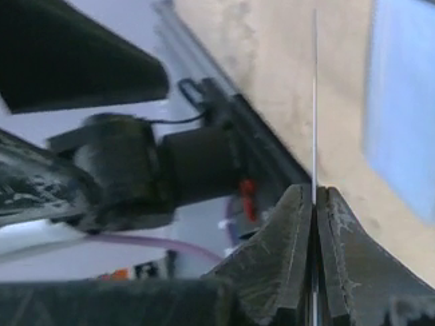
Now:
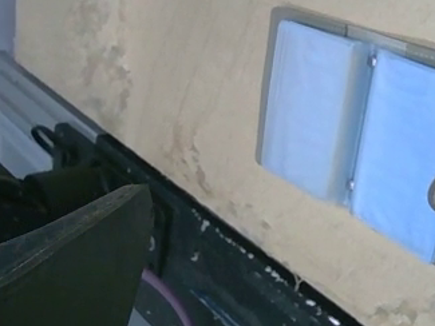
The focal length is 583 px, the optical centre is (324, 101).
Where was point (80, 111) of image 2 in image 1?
[221, 68]
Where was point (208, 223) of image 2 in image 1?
hidden
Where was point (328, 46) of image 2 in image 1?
[434, 23]
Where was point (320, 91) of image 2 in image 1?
[423, 82]
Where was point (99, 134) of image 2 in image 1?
[235, 93]
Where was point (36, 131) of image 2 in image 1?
[183, 85]
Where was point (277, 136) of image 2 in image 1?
[380, 130]
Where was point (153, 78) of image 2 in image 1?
[273, 40]
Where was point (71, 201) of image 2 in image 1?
[199, 165]
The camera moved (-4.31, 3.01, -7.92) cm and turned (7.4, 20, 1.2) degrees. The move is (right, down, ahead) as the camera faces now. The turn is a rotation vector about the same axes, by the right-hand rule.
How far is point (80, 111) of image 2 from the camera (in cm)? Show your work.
Same point in image 1: (221, 68)
Lens distortion: small
Corrected for the turn = (221, 68) rotated by (-7.4, -20, -1.2) degrees = (-13, 150)
Shift in x = -13 - 80 = -93 px
Pixels from centre = -13 - 324 = -337 px
Depth = (focal length * move right - pixels from centre * move ahead) / shift = (583 * (-4.31) - (-337) * (-7.92)) / (-93) = (-2512.73 - 2669.04) / (-93) = -5181.77 / (-93) = 55.7 cm
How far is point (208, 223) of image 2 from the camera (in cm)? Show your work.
Same point in image 1: hidden, so can't triangulate
Depth ≈ 43.2 cm
